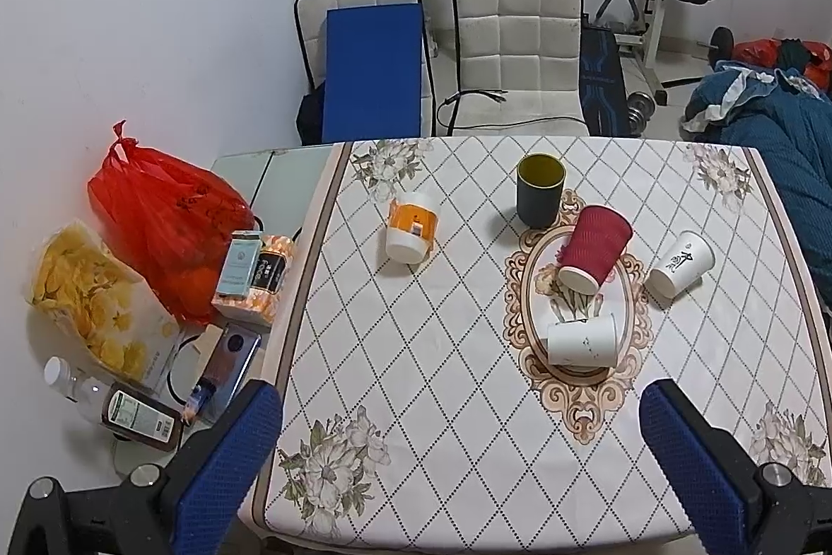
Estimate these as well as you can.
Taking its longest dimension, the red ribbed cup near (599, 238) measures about 128 millimeters.
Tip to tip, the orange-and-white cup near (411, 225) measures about 110 millimeters.
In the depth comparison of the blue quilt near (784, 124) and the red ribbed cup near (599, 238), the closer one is the red ribbed cup.
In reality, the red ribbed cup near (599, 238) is 74 millimeters wide.
